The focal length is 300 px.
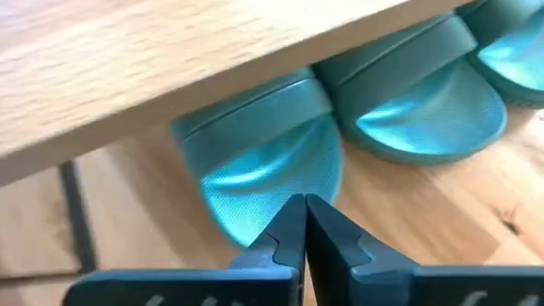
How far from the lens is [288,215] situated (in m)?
0.085

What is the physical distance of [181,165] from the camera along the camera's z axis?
22.1 centimetres

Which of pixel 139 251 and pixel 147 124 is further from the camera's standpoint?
pixel 139 251

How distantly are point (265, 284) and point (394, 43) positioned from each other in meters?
0.186

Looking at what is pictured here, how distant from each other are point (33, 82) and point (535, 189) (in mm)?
275

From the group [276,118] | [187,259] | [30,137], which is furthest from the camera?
[187,259]

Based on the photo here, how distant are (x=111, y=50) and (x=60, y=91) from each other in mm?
16

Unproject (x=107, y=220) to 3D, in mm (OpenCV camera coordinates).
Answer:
(-114, 47, 209)

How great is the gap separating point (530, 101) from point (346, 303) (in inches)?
9.18

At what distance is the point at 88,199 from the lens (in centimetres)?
21.5

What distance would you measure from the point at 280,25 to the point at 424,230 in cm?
17.7

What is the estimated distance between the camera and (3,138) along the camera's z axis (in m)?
0.068

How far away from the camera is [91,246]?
20.3 cm

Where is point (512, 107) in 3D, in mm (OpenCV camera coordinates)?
(183, -35, 224)

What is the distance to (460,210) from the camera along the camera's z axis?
7.86 inches

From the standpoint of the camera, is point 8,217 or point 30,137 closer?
point 30,137

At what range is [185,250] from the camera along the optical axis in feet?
0.655

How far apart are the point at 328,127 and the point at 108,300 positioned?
0.183 meters

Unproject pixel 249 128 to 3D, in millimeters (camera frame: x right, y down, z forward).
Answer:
(-12, -14, 165)

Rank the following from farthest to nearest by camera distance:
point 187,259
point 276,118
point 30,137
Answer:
point 187,259, point 276,118, point 30,137

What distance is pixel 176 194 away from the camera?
0.214m

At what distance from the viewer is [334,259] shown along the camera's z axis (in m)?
0.068

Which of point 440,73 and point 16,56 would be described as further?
point 440,73
